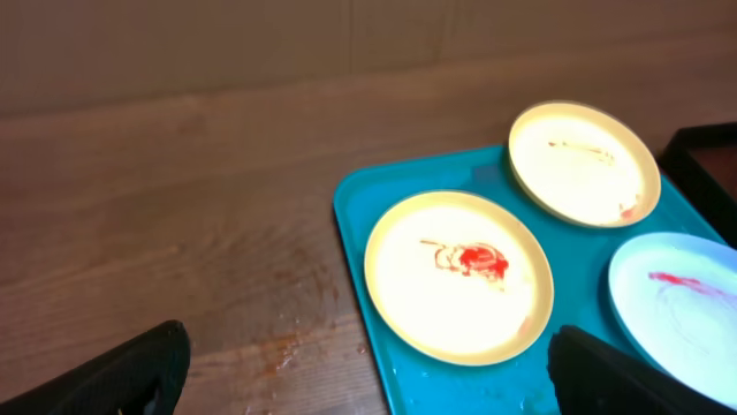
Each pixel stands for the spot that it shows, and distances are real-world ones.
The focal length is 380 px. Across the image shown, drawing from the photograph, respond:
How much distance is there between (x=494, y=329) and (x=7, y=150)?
59.2 cm

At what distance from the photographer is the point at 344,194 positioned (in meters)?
0.423

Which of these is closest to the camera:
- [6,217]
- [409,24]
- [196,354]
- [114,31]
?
[196,354]

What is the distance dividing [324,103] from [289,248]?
234 mm

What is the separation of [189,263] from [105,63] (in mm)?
301

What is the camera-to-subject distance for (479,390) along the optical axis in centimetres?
32.5

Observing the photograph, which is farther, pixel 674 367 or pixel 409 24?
pixel 409 24

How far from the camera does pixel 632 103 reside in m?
0.572

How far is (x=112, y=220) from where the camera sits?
40.1 cm

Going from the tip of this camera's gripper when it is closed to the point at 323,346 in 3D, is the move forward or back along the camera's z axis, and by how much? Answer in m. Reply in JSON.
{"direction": "forward", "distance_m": 0.245}

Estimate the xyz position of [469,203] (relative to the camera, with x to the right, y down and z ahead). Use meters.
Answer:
(0.110, -0.006, 0.416)

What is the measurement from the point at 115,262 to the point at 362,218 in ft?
0.838

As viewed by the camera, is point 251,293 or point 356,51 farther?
point 356,51

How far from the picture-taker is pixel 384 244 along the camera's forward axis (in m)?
0.386

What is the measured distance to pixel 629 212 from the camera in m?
0.438

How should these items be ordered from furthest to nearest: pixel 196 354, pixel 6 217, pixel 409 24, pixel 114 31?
1. pixel 409 24
2. pixel 114 31
3. pixel 6 217
4. pixel 196 354

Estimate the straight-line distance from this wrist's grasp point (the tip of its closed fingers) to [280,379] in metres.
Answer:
0.266

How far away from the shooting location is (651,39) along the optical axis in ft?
2.247

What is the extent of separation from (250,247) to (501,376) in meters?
0.274

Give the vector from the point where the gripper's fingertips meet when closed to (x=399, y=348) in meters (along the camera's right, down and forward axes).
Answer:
(0.027, 0.094, 0.246)

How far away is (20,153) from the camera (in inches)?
17.48

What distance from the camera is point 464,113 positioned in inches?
21.04

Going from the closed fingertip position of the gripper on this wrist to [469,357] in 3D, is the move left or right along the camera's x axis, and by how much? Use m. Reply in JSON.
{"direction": "right", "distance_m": 0.090}

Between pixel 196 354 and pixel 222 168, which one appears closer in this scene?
pixel 196 354

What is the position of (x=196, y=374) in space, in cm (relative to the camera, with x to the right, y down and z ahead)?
(-15.1, 14.3, 32.1)

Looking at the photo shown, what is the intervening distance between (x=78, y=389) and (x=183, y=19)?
50.8 centimetres

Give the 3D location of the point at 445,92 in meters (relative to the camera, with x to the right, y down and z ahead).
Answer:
(0.111, -0.173, 0.557)
